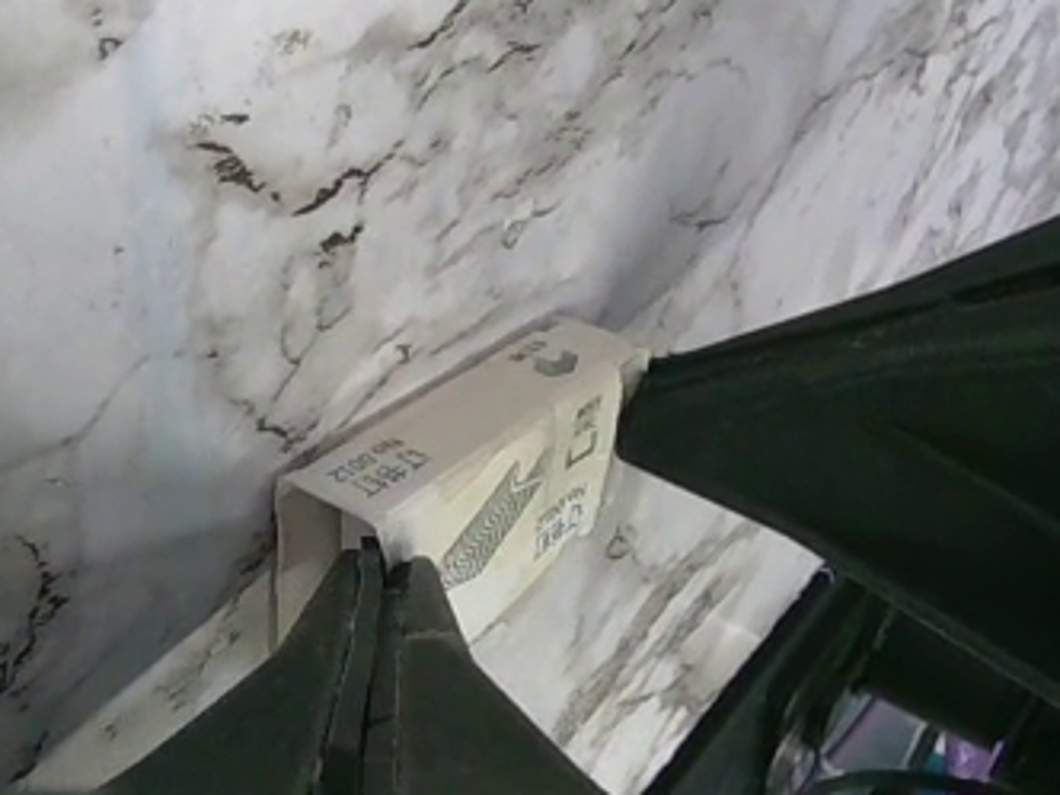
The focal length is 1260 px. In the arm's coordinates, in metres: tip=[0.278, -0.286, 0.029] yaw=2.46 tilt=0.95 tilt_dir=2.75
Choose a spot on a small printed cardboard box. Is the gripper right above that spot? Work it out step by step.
Small printed cardboard box: pixel (477, 474)
Going straight down, the gripper lands at: (297, 534)
Offset right in the picture ≈ 0.018 m
Offset up in the picture ≈ 0.005 m
Picture right, in the arm's axes = (cos(yaw), sin(yaw)) = (cos(2.46), sin(2.46)) = (-0.777, 0.630)
Picture up, in the arm's axes = (-sin(yaw), cos(yaw)) = (-0.630, -0.777)
Move = offset right × picture right + offset up × picture up = 0.018 × (-0.777, 0.630) + 0.005 × (-0.630, -0.777) = (-0.017, 0.007) m
Target = tip + move = (0.278, -0.286) + (-0.017, 0.007) = (0.261, -0.279) m
Distance to move = √((-0.017)² + 0.007²) = 0.018 m
Lined up (within 0.02 m)? 0.018 < 0.02, so yes
